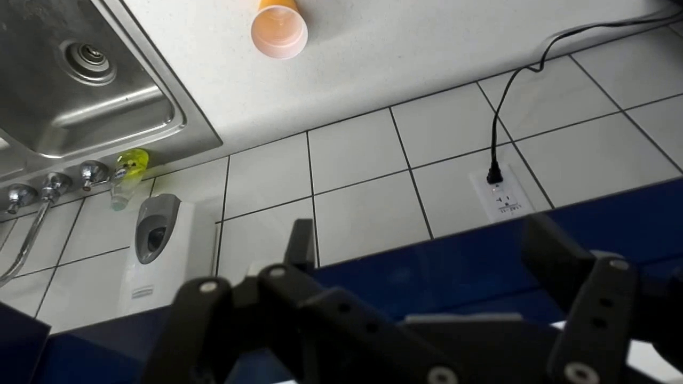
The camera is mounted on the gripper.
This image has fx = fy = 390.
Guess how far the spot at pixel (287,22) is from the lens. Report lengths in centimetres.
64.1

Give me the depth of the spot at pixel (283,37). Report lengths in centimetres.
66.3

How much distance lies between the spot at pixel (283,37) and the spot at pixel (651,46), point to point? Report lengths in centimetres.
75.7

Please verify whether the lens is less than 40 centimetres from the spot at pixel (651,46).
no

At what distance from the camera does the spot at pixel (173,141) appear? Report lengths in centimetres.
90.1

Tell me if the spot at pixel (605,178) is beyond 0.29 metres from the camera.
yes

